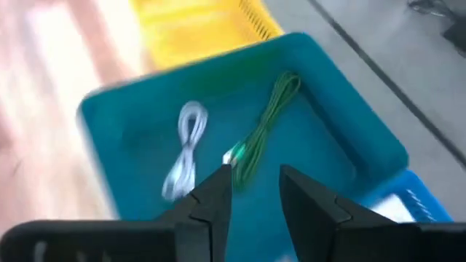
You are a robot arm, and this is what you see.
fingertip approach distance the blue bin near 349,130: 16.0 cm.
the lighter blue tray near 408,196 along-axis distance ahead of gripper: 10.2 cm.
the green stick near 263,129 distance (gripper tips): 17.3 cm.
left-right and up-down from the gripper axis to the lighter blue tray near 408,196: 16.3 cm to the right, then 8.7 cm down.
hand lateral shift for the blue bin near 349,130: 12.2 cm to the right.
